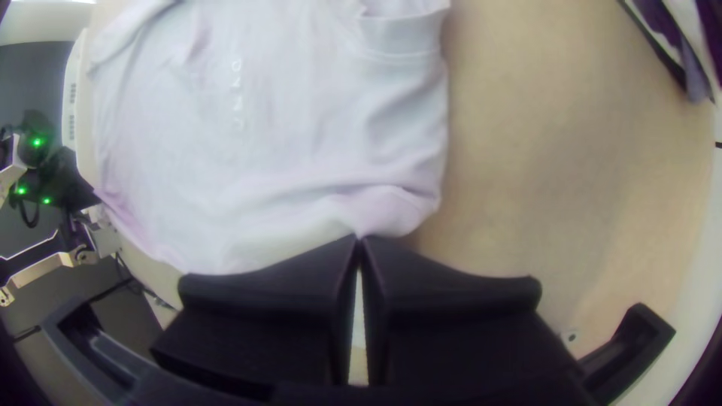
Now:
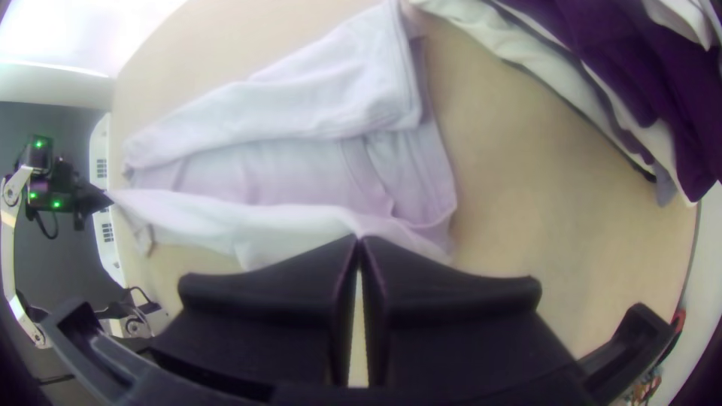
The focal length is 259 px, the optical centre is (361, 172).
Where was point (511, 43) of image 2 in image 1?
out of view
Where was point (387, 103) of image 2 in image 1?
out of view
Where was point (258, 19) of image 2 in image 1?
out of view
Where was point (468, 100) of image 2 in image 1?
out of view
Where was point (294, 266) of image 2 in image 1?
on the gripper
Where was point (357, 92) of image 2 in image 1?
out of view
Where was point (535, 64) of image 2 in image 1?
out of view
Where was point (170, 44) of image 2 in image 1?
out of view
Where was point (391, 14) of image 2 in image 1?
out of view
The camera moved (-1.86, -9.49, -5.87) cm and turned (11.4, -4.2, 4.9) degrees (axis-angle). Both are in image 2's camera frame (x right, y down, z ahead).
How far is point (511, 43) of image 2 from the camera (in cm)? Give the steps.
Match in image 1: out of view, so can't triangulate
Depth: about 15.7 cm
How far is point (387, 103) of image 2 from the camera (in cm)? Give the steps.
Match in image 1: out of view, so can't triangulate
Depth: about 19.7 cm
